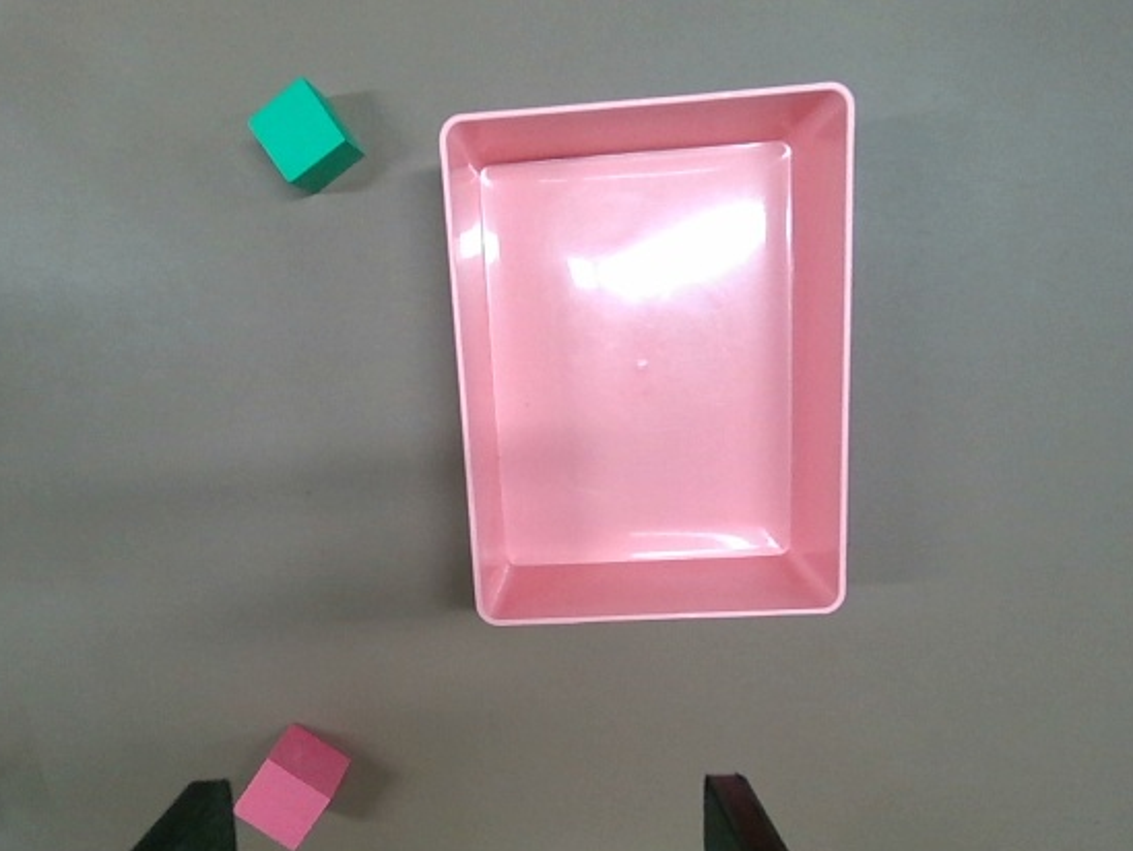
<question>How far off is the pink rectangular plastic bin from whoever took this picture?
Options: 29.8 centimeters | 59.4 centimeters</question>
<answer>59.4 centimeters</answer>
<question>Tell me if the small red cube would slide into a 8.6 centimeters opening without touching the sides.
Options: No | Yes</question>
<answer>Yes</answer>
